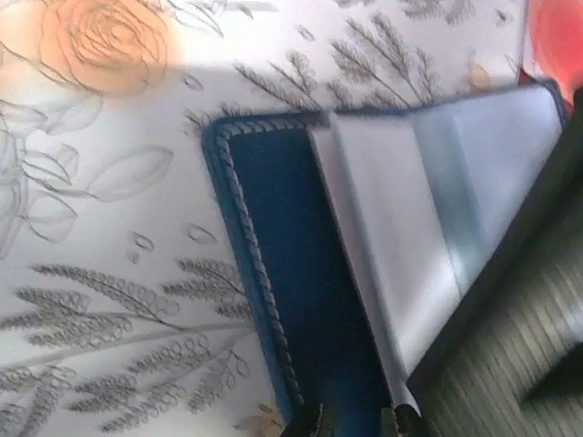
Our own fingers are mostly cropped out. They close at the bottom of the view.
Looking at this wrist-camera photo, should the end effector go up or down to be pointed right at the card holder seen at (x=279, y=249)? The gripper, to aim squarely at the card holder seen at (x=279, y=249), must move in the image up.
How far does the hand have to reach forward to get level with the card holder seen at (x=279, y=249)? Along the tool axis, the card holder seen at (x=279, y=249) sits beyond the tool tip by 1.9 in.
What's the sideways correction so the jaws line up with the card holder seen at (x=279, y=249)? The side offset from the fingertips to the card holder seen at (x=279, y=249) works out to 0.8 in left.
